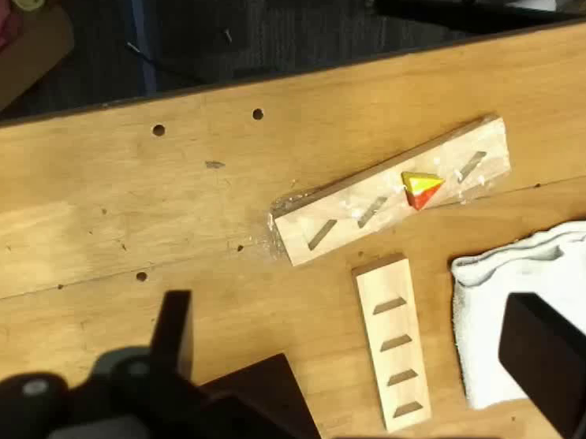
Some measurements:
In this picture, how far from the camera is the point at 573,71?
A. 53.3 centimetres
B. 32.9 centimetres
A. 53.3 centimetres

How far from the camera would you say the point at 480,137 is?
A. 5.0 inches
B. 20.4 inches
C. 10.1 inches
B. 20.4 inches

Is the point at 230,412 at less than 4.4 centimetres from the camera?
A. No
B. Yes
A. No

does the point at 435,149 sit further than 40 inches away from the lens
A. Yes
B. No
B. No

